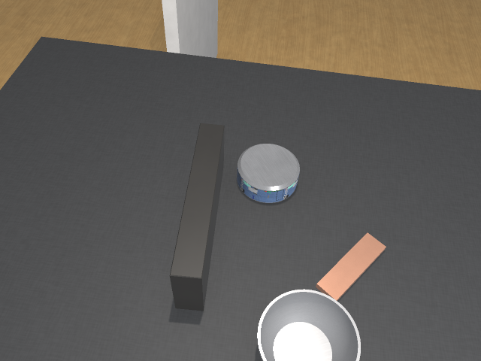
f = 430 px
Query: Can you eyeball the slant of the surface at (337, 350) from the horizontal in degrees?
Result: 52°
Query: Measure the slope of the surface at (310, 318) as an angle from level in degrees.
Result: 51°
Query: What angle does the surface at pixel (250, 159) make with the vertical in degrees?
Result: 90°
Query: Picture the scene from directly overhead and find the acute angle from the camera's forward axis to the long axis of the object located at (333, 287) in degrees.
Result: 42°
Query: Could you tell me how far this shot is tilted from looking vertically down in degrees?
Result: 39°
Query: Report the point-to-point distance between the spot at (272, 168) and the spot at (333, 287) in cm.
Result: 17.4 centimetres
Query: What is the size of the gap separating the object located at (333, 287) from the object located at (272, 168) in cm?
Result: 10.8 centimetres
